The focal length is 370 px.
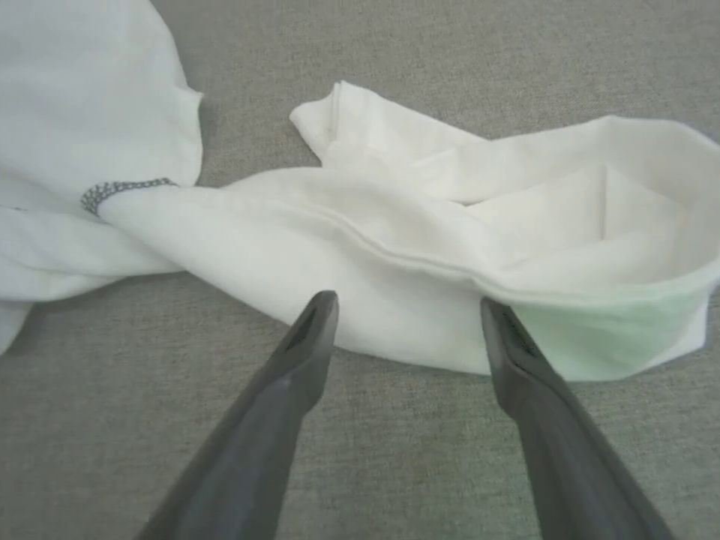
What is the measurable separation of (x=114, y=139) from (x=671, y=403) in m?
0.228

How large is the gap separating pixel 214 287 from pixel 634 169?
0.156 m

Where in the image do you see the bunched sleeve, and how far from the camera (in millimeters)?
(514,225), 125 millimeters

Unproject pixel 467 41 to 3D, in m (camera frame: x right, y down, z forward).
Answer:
(0.052, -0.110, 0.171)

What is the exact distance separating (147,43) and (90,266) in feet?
0.372

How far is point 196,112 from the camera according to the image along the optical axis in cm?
16.8

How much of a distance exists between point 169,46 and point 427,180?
0.486 ft

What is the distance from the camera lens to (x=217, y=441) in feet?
0.212

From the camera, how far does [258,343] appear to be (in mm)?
131

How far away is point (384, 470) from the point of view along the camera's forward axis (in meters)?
0.110

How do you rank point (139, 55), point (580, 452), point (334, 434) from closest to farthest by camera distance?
1. point (580, 452)
2. point (334, 434)
3. point (139, 55)

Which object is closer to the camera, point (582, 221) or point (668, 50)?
point (582, 221)

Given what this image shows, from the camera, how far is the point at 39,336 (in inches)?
5.88

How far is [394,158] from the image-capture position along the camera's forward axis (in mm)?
143

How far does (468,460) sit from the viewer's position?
0.353 ft

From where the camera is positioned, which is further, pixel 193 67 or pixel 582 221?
pixel 193 67

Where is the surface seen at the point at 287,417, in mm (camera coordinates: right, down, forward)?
(-14, 29, 73)

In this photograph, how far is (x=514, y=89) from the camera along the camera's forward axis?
6.10 inches
